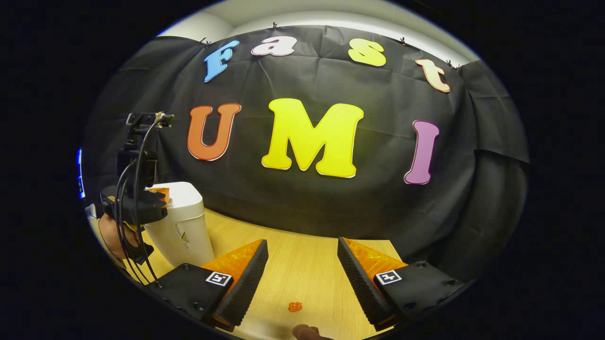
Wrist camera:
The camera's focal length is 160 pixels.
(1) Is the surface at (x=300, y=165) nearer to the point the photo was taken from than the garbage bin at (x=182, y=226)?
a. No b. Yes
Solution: a
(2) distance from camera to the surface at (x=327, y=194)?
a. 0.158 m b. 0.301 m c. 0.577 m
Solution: c
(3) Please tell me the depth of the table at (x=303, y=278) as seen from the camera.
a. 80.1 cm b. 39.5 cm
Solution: b
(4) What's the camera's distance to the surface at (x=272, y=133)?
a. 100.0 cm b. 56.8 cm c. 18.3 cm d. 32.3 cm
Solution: b
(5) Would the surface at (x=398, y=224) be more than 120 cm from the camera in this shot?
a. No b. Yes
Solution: a
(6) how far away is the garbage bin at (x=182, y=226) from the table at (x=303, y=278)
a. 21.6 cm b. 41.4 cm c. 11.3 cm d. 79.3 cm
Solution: b
